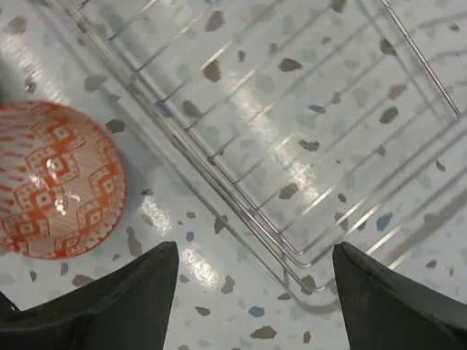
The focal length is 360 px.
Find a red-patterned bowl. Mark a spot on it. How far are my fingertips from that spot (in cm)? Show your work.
Where the fingertips would meet: pixel (254, 250), depth: about 14.9 cm
Red-patterned bowl: pixel (43, 182), depth: about 30.3 cm
Ahead = object depth - fingertip depth = 30.3 - 14.9 = 15.4 cm
Right of the fingertips: about -18.2 cm
Down from the fingertips: about -3.9 cm
Distance = sqrt(ahead^2 + right^2 + down^2) = sqrt(15.4^2 + (-18.2)^2 + (-3.9)^2) = 24.2 cm
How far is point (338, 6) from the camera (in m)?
0.316
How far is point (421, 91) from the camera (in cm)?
33.9
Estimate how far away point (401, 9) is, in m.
0.323
